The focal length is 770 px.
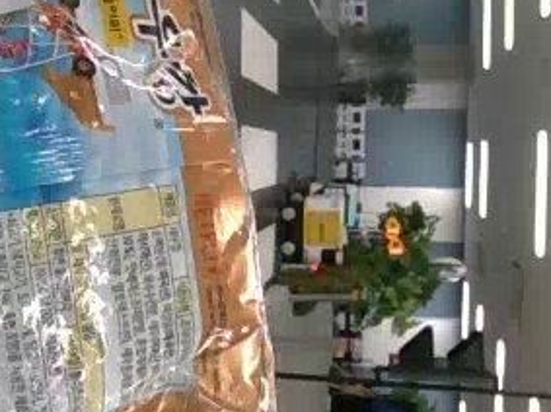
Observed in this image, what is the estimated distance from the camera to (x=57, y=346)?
18.6 cm

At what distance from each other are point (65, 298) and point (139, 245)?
0.023m

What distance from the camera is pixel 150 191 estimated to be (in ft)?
0.651

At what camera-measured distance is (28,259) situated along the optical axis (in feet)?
0.601

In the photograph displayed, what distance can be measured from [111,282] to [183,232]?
0.92 inches

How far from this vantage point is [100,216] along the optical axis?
0.191 meters

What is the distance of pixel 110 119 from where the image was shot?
0.194 meters

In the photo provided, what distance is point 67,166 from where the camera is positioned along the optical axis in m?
0.188

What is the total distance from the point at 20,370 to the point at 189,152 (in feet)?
0.230

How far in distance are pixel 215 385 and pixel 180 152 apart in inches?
2.60

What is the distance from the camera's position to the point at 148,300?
0.647 feet

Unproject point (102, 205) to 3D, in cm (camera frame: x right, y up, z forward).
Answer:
(-4.4, 0.0, 19.2)

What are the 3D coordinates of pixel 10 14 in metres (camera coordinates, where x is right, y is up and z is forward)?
(-0.065, 0.047, 0.183)

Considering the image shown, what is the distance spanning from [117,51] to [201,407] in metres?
0.101

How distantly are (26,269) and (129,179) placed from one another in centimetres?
3.4

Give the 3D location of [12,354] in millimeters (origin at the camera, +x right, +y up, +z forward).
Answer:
(-63, -36, 182)

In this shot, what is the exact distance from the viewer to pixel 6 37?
0.183 m

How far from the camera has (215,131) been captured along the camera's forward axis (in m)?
0.211
